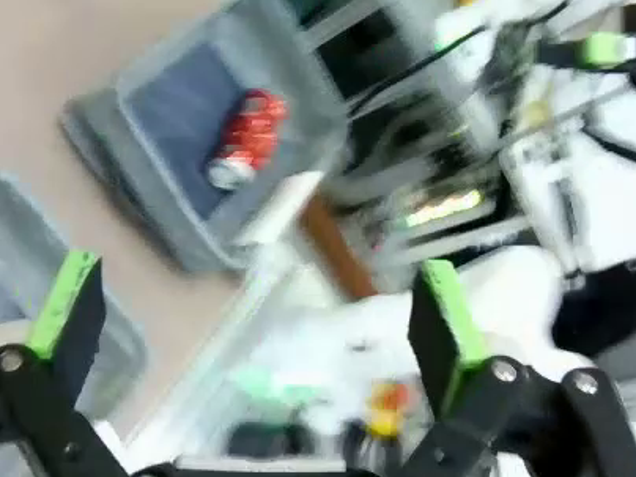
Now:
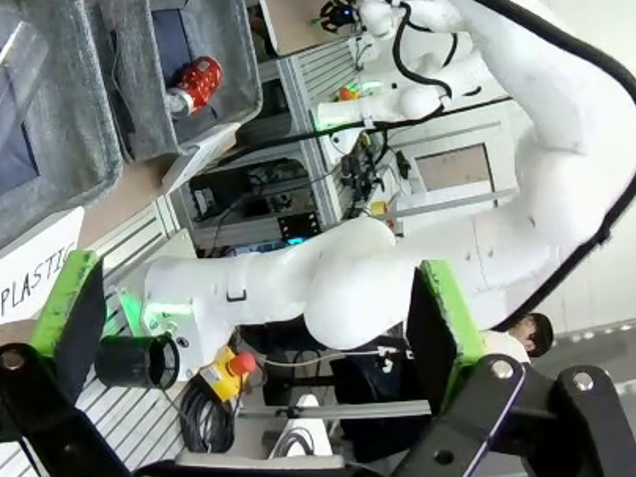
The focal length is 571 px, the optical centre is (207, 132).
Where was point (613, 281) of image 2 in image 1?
out of view
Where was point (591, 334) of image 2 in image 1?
out of view
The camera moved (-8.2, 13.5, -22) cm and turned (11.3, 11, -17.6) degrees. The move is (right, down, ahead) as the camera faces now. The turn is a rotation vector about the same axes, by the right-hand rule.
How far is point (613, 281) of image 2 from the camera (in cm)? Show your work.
In image 1: out of view, so can't triangulate
Estimated depth ≈ 267.0 cm
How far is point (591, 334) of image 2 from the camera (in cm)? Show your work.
In image 1: out of view, so can't triangulate
Estimated depth ≈ 288.0 cm
